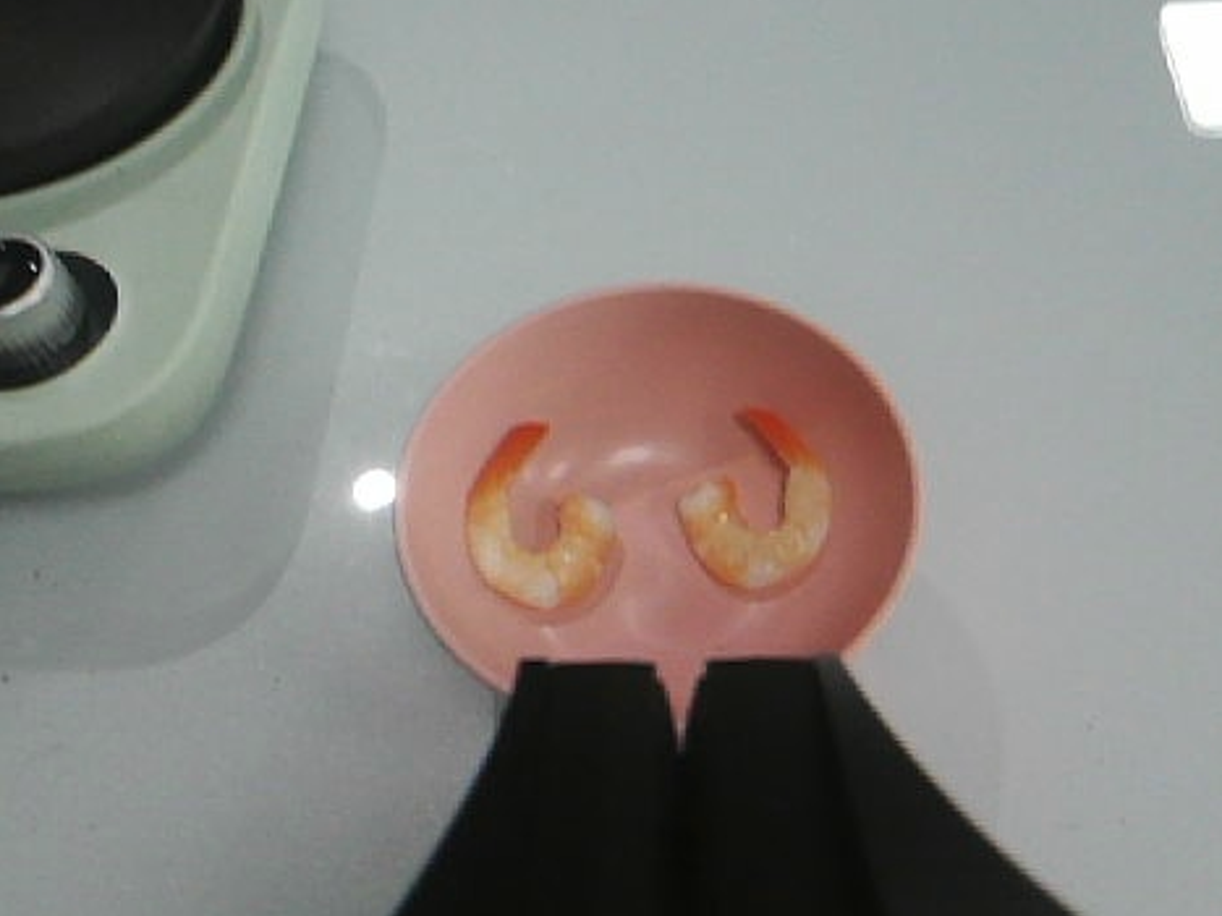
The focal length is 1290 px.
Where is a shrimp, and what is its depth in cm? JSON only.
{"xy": [749, 558], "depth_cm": 36.7}
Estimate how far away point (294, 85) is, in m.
0.452
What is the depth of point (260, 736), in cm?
35.9
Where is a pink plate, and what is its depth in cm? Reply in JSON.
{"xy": [639, 375], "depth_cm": 38.1}
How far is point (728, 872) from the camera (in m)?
0.089
